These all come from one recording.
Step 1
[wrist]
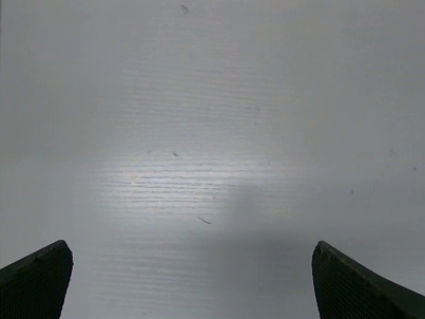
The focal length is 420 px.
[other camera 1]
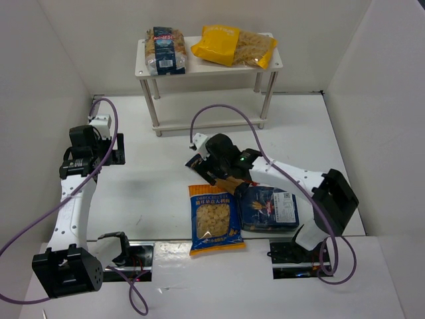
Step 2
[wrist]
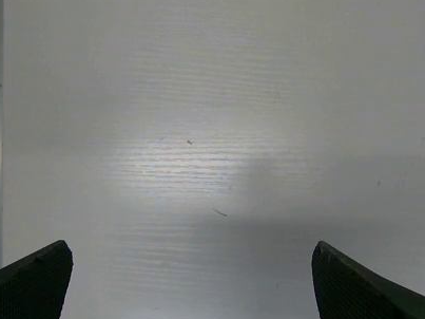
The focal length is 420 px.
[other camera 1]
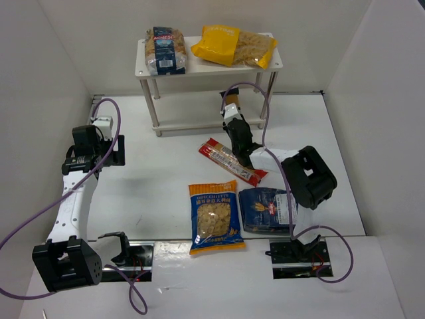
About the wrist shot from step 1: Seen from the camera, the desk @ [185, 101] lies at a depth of 33.3 cm.
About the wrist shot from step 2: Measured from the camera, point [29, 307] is 11.6 cm away.
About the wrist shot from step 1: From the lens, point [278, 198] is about 32.0 cm away.
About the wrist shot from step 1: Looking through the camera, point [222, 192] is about 32.3 cm away.
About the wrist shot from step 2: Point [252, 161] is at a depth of 30.5 cm.
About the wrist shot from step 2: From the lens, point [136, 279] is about 30.9 cm away.
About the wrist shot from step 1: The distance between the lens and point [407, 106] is 32.1 cm.
